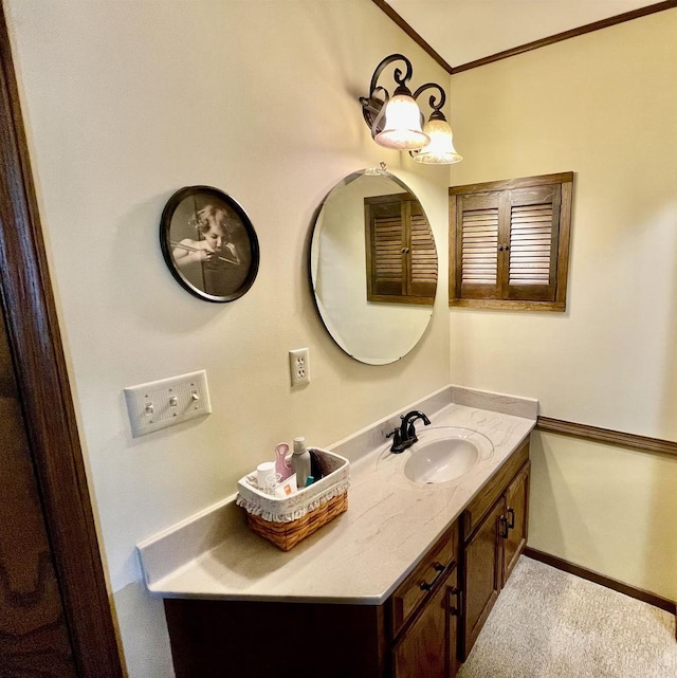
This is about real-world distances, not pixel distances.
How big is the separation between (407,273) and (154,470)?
4.27ft

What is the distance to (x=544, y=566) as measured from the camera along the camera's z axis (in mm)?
2057

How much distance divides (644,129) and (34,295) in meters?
2.09

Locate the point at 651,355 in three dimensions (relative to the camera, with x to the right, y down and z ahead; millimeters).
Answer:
(1301, 70, 1636)

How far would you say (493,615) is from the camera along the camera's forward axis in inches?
71.7

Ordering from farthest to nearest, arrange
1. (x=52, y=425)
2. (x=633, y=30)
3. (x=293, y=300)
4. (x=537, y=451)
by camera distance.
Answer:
(x=537, y=451) → (x=633, y=30) → (x=293, y=300) → (x=52, y=425)

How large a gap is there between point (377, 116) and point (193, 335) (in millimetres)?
1077

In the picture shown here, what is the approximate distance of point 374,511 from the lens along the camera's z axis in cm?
124

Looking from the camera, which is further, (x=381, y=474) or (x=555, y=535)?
(x=555, y=535)

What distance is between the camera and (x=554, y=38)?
166 cm

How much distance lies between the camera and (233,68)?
1057 millimetres

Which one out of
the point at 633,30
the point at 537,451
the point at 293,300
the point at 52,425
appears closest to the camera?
the point at 52,425

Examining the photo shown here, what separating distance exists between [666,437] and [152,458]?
1972mm

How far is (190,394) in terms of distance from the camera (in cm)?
102

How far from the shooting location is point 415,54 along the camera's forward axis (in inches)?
66.8

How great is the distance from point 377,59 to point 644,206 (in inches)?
47.6

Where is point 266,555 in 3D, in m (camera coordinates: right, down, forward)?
(-0.20, 0.58, 1.06)

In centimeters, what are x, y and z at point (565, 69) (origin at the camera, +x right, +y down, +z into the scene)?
(96, -115, 167)

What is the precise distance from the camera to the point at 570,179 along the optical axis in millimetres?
1706

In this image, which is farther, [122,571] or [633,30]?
[633,30]

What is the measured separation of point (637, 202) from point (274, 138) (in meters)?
1.46

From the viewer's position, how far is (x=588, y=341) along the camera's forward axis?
1775mm

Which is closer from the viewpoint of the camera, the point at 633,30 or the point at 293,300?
the point at 293,300
